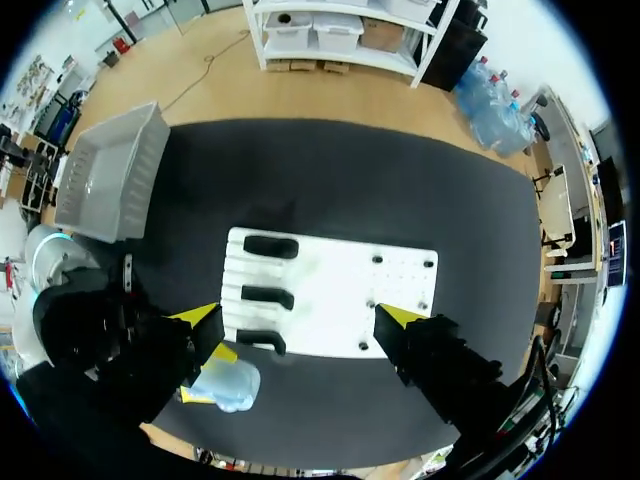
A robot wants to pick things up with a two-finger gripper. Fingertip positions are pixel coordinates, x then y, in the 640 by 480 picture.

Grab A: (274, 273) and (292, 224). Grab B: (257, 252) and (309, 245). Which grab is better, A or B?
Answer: A

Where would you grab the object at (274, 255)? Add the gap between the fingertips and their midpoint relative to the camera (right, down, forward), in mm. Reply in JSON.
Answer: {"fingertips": [[271, 266], [274, 229]], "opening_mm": 47, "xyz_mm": [-43, 18, 262]}

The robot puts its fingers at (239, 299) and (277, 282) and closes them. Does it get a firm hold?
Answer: No

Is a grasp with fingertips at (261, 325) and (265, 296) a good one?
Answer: No

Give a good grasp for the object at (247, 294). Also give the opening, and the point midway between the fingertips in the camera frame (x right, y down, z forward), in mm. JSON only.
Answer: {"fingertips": [[268, 309], [272, 278]], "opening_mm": 40, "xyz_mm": [-46, 76, 253]}

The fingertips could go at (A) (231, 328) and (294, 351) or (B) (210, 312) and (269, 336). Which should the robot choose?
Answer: A

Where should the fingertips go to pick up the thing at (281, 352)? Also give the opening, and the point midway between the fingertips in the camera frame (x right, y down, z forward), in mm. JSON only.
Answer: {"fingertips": [[262, 349], [264, 321]], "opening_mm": 40, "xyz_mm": [-56, 132, 246]}

